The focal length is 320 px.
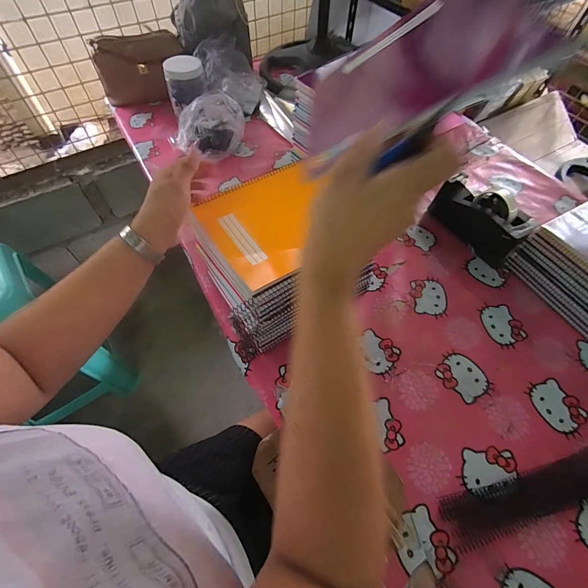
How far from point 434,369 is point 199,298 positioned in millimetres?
1036

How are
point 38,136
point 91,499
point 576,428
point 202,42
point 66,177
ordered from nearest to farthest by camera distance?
point 91,499 → point 576,428 → point 202,42 → point 38,136 → point 66,177

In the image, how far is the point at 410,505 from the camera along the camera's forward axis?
44.9 centimetres

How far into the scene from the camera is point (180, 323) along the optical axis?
1.308 meters

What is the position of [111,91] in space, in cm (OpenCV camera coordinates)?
(-53.0, -58.9, 93.8)

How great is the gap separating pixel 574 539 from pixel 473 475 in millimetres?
133

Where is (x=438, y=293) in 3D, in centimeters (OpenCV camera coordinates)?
(28.5, 0.0, 63.5)

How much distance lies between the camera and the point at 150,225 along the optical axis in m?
0.395

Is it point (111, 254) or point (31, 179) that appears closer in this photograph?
point (111, 254)

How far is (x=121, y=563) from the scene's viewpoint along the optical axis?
192 mm

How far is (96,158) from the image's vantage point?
3.711 ft

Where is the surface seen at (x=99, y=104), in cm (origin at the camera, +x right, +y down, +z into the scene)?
(-62.1, -60.5, 103.3)

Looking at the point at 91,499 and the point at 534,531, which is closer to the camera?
the point at 91,499

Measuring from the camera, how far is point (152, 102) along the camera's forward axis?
0.978 m

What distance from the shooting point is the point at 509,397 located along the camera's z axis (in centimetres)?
52.6

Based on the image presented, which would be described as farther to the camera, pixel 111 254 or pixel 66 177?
pixel 66 177

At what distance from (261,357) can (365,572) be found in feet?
1.242

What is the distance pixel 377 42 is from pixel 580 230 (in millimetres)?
938

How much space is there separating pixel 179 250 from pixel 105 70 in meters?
0.669

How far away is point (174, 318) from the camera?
1.322 metres

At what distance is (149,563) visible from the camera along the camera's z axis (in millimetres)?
200

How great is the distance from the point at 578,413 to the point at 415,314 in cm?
28.5

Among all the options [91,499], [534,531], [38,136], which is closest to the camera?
[91,499]
